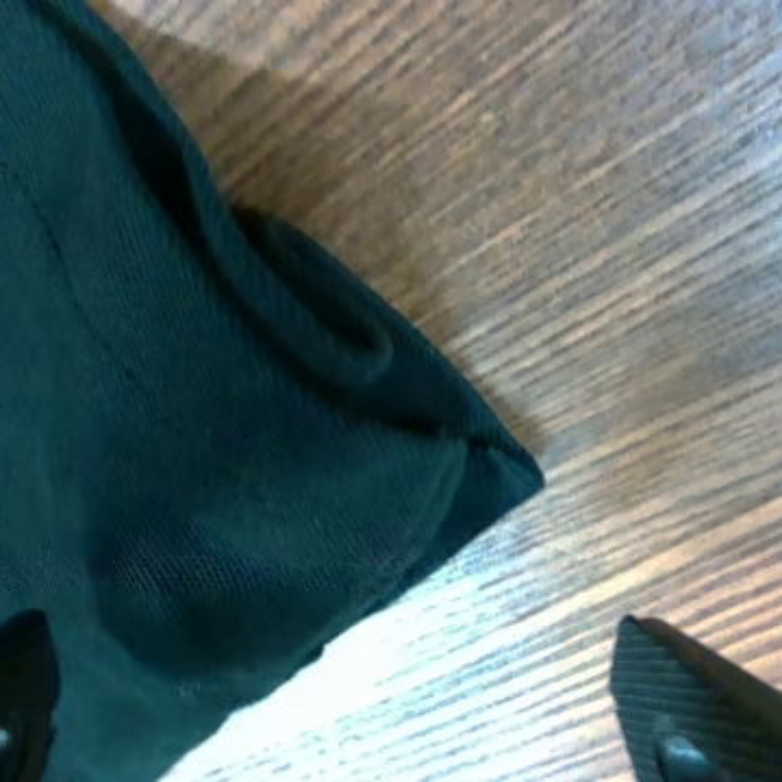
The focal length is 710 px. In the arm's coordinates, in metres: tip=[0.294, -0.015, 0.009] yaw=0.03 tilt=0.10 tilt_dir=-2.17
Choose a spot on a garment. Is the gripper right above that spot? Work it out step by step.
Garment: pixel (44, 392)
Spot straight below the gripper: (352, 597)
Gap right in the image ~ -0.044 m
Gap up in the image ~ 0.028 m
Image right, in the arm's axes = (cos(yaw), sin(yaw)) = (cos(0.03), sin(0.03)) = (1.000, 0.030)
Image up, in the arm's axes = (-sin(yaw), cos(yaw)) = (-0.030, 1.000)
Move = gap right * image right + gap up * image up = -0.044 * (1.000, 0.030) + 0.028 * (-0.030, 1.000) = (-0.045, 0.027) m
Target = tip + move = (0.294, -0.015) + (-0.045, 0.027) = (0.249, 0.012) m
Distance to move = sqrt((-0.045)**2 + 0.027**2) = 0.052 m
Lined up (within 0.02 m)? 0.052 >= 0.02, so no
